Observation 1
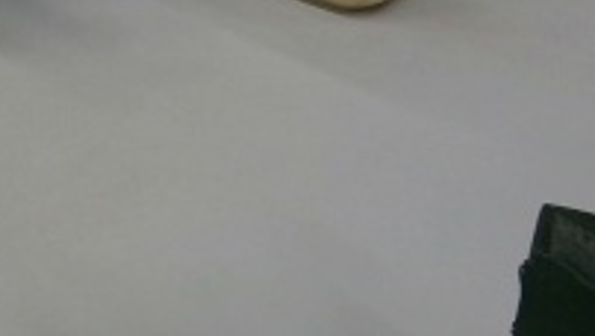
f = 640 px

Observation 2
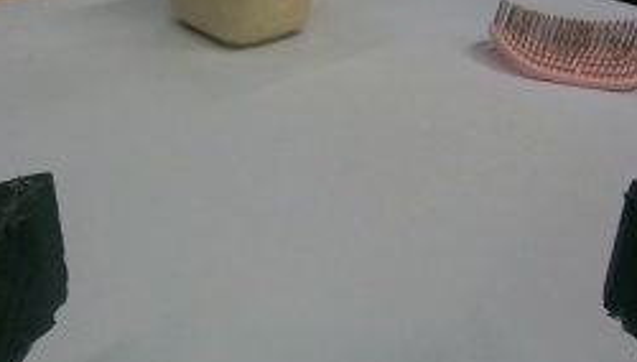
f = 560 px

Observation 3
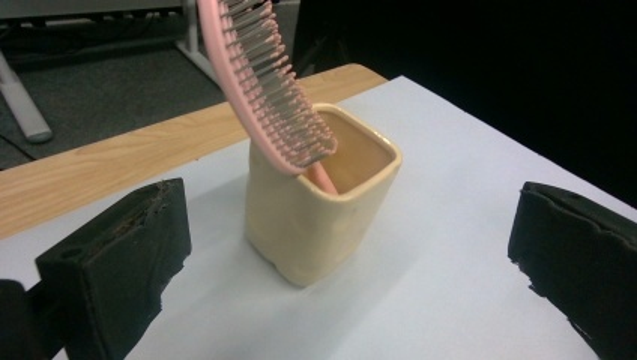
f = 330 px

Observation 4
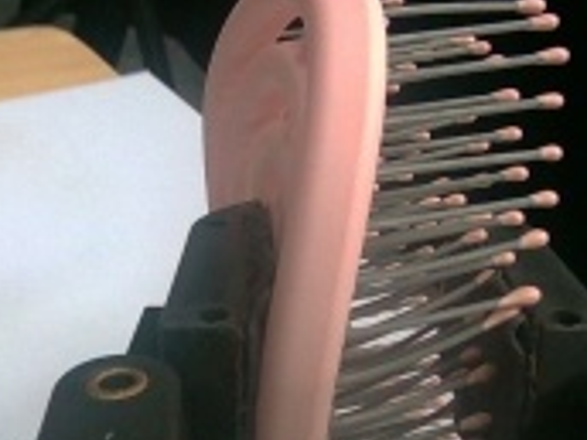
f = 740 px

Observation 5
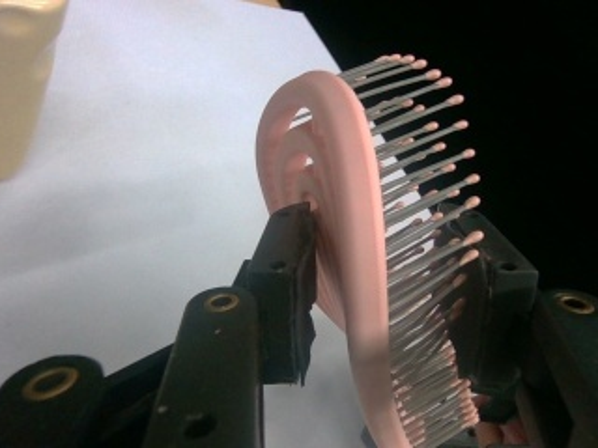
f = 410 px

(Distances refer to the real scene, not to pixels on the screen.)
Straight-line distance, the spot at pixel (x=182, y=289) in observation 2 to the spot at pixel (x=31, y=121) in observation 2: 14 centimetres.
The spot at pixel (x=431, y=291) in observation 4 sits 9 centimetres from the camera.
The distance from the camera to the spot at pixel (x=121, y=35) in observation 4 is 155 centimetres.
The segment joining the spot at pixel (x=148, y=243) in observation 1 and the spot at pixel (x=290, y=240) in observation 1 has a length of 5 centimetres.
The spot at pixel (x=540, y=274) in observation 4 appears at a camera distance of 9 centimetres.
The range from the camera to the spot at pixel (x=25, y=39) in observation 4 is 57 centimetres.
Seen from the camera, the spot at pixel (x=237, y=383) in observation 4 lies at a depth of 8 centimetres.
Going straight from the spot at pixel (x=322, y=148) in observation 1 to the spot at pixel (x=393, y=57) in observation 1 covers 7 centimetres.
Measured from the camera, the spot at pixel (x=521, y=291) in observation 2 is 22 centimetres away.
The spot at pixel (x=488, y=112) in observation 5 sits 97 centimetres from the camera.
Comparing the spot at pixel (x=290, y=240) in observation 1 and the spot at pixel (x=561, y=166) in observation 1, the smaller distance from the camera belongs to the spot at pixel (x=290, y=240) in observation 1.
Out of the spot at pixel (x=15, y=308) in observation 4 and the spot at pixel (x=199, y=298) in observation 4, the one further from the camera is the spot at pixel (x=15, y=308) in observation 4.
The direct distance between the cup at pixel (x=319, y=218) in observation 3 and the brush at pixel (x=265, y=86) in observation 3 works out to 8 centimetres.
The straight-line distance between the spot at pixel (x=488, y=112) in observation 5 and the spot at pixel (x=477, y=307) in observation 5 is 104 centimetres.
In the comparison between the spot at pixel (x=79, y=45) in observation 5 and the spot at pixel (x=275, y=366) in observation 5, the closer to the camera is the spot at pixel (x=275, y=366) in observation 5.
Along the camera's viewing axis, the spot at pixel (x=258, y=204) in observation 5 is 30 centimetres out.
